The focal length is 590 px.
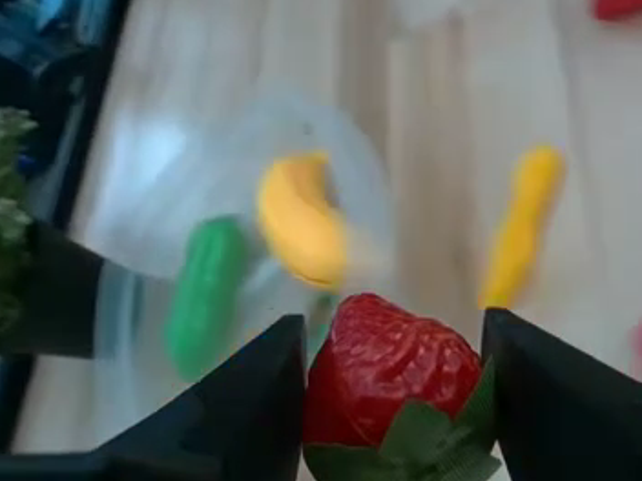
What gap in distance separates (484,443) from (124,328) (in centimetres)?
27.6

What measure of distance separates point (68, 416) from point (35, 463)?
1.419 ft

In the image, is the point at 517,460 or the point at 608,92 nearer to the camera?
the point at 517,460

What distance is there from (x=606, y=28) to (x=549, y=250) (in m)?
0.10

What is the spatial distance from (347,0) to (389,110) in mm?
109

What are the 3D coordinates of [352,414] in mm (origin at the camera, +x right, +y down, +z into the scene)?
(5, 28, 95)

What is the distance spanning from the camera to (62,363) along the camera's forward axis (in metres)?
0.46

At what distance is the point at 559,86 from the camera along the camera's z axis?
242 millimetres

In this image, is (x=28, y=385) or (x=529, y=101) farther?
(x=28, y=385)

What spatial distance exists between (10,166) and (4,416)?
24.0 centimetres

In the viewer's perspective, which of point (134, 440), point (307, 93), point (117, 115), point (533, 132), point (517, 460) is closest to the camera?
point (134, 440)

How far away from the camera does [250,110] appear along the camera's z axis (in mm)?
405

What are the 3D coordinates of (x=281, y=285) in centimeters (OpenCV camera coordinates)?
(-2.0, 2.3, 30.7)

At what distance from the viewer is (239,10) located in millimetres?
480

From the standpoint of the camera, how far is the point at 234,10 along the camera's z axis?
48.6cm

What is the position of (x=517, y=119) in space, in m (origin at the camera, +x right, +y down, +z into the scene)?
(0.084, -0.052, 0.251)

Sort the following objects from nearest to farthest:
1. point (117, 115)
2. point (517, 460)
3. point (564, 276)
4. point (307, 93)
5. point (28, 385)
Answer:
1. point (517, 460)
2. point (564, 276)
3. point (307, 93)
4. point (28, 385)
5. point (117, 115)

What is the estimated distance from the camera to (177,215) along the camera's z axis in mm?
421

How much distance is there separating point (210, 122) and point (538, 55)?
256 mm

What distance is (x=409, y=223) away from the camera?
27.2 centimetres

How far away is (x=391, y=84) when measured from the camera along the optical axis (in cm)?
31.5

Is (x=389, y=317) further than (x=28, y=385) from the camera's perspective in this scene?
No

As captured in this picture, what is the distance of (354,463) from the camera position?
95mm
